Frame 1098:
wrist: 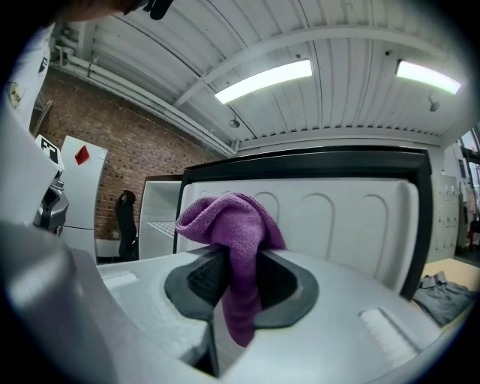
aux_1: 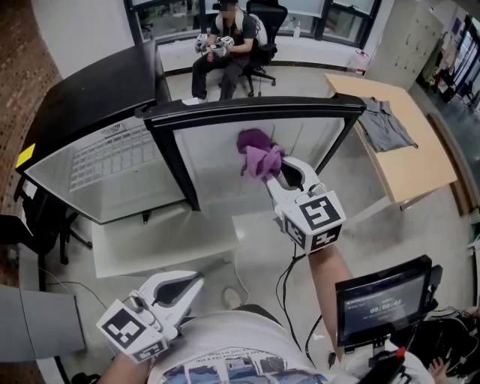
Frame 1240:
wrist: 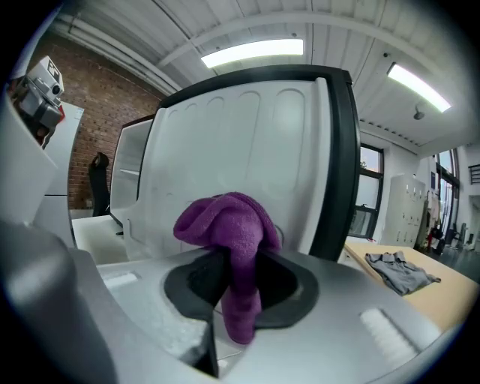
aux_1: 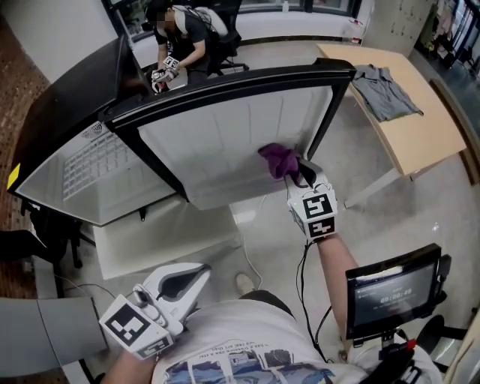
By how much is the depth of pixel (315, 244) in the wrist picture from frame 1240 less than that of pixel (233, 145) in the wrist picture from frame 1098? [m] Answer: 2.67
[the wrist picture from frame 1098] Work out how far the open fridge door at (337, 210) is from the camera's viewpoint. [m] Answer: 0.09
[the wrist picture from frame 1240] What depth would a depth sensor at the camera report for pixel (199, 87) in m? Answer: 0.16
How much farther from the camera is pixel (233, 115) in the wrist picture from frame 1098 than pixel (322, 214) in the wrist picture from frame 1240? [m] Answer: 1.79
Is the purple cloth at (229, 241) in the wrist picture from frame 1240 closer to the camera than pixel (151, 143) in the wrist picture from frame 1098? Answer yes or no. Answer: yes
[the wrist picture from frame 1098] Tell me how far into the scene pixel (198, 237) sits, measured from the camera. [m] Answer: 0.09
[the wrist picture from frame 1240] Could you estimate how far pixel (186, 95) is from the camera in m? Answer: 0.18
